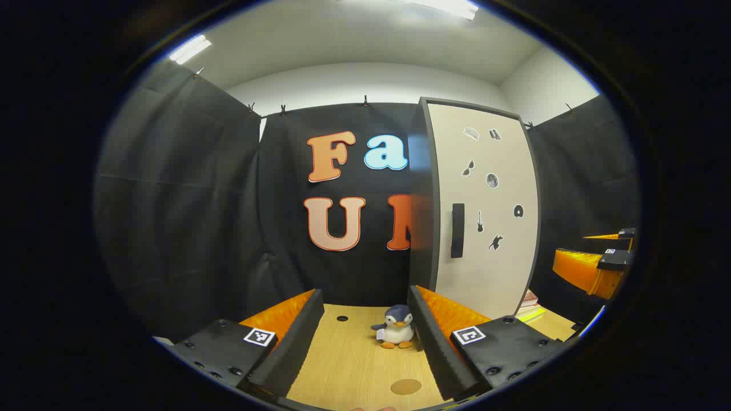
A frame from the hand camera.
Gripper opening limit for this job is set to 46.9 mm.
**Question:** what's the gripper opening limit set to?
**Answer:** 46.9 mm

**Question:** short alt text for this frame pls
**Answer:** Robot gripper facing a toy penguin on a table

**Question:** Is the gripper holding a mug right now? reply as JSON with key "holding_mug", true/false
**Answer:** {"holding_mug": false}

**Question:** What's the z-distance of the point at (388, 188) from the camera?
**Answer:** 94.2cm

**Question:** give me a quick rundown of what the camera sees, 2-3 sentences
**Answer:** Fisheye view of a light wood tabletop with a small penguin toy sitting near the gripper's black and orange jaws. Behind it are black curtains with big colorful letters on them, partly hidden by a pale cabinet-like panel with a dark handle and dark stickers. White walls and ceiling lights show at the top.

